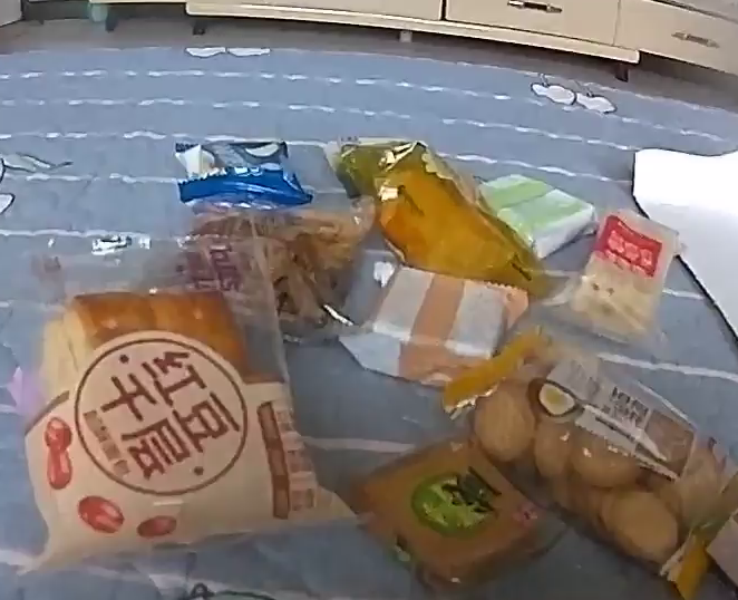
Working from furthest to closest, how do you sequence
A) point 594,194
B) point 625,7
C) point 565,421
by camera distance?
1. point 625,7
2. point 594,194
3. point 565,421

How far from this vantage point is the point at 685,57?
8.350ft

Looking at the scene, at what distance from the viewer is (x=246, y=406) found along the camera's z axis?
0.204 m

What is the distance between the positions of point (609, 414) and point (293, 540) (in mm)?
98

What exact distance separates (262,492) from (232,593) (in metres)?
0.030

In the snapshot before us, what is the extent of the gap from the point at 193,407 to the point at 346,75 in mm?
429

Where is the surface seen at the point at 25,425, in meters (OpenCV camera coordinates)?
(-0.107, 0.038, 0.245)

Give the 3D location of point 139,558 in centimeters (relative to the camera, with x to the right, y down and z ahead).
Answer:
(-5.9, 6.7, 20.5)

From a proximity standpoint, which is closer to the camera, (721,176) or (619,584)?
(619,584)

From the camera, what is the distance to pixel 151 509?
181 mm

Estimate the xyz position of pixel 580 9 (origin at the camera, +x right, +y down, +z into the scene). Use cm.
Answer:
(68.7, -92.1, 247.1)

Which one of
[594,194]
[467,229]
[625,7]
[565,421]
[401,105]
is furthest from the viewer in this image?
[625,7]

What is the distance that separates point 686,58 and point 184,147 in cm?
254.2

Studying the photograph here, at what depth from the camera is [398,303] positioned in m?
0.294

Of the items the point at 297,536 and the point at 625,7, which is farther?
the point at 625,7

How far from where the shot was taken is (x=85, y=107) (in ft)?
1.636

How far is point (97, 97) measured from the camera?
518mm

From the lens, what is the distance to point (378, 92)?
1.833ft

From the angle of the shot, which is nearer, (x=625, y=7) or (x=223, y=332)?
(x=223, y=332)

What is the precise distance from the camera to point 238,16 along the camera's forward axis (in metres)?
2.521

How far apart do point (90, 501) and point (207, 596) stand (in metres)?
0.042

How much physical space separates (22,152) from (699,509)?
382mm

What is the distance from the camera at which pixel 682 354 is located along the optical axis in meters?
0.324
